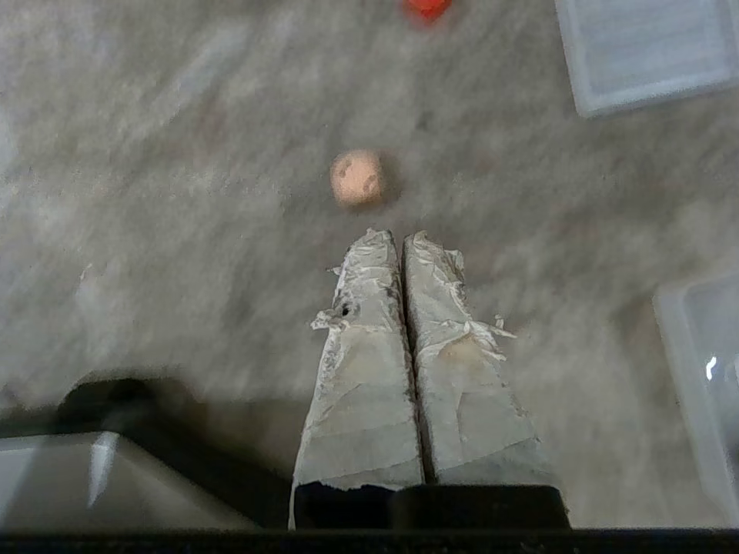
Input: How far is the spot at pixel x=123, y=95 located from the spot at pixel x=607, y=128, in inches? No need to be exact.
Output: 23in
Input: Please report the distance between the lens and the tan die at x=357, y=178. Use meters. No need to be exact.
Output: 0.54m
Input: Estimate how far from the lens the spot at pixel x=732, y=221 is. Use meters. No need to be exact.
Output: 0.57m
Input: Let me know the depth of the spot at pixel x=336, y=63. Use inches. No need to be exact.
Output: 23in
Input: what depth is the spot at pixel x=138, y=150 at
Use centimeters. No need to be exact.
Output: 61cm
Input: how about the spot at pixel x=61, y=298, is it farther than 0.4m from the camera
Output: yes
